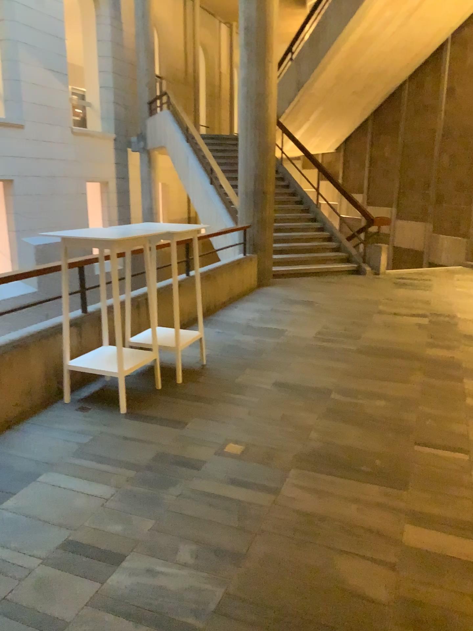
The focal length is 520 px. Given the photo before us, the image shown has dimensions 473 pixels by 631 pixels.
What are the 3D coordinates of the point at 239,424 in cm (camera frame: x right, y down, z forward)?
(2, 74, 337)

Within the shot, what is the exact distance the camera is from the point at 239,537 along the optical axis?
7.48 feet

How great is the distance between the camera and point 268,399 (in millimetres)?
3748

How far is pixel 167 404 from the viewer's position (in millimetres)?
3641

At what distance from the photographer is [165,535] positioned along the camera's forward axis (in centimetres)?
229

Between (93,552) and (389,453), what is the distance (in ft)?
5.59

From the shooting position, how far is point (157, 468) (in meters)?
2.84

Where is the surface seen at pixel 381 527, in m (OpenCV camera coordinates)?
(0.66, 0.98, 2.34)

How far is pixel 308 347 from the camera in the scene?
4887 millimetres

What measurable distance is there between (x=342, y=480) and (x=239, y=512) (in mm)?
606

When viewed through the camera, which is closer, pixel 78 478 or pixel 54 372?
pixel 78 478

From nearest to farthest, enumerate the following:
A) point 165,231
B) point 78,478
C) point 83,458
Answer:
point 78,478
point 83,458
point 165,231

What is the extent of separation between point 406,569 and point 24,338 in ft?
8.63

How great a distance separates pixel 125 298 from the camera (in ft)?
12.8

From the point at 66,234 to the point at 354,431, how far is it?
2.17 meters

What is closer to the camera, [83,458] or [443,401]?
[83,458]

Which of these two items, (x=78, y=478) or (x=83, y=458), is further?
(x=83, y=458)

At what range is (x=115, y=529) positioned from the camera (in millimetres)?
2320

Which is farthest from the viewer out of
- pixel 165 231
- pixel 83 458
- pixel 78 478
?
pixel 165 231

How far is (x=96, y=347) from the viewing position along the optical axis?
4117mm

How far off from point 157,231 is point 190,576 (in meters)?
2.17

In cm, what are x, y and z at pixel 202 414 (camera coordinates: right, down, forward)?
(-22, 71, 350)

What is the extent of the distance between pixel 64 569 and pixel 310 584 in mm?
977
